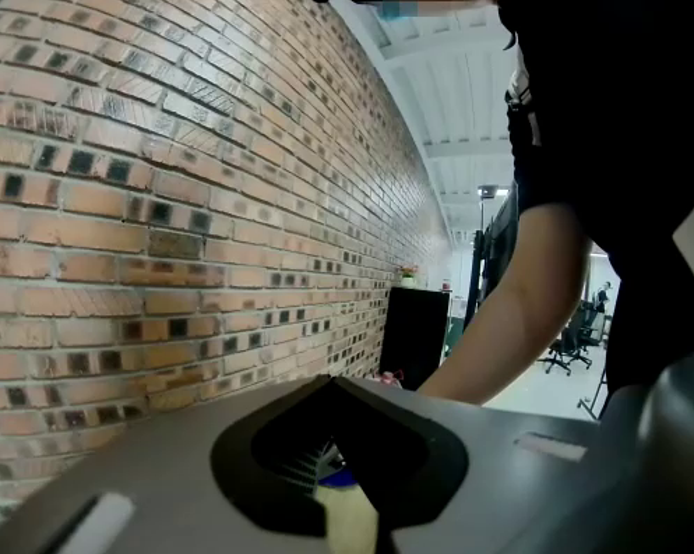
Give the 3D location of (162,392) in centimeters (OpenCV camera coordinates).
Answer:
(-41.3, 26.8, 34.2)

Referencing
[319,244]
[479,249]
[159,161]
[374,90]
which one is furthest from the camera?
[479,249]

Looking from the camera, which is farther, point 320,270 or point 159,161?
point 320,270

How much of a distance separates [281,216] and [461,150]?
2.976 meters

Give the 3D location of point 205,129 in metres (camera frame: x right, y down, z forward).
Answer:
(-0.323, -0.350, 0.369)

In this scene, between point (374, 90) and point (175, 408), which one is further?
point (374, 90)

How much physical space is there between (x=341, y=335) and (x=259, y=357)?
48.9 cm

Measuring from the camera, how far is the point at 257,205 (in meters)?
0.535

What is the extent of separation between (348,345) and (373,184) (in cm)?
91.6

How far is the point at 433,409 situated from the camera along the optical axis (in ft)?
0.245

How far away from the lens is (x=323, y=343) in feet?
2.915

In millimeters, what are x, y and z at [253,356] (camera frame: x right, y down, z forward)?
(-276, 240, 571)

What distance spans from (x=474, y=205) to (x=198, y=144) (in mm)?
4254

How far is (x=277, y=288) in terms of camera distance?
63.1 centimetres

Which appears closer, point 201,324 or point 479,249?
point 201,324

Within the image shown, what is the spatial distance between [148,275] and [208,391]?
0.333 meters

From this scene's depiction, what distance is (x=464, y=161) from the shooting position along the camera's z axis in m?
2.782

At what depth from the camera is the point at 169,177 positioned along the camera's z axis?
1.077 feet

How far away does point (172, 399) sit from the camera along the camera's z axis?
361mm

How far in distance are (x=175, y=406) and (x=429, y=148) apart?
3.460 metres

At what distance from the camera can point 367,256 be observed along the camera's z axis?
1189mm

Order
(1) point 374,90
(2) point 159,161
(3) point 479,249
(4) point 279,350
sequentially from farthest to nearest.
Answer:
(3) point 479,249 → (1) point 374,90 → (4) point 279,350 → (2) point 159,161

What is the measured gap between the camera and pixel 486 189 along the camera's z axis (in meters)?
1.536
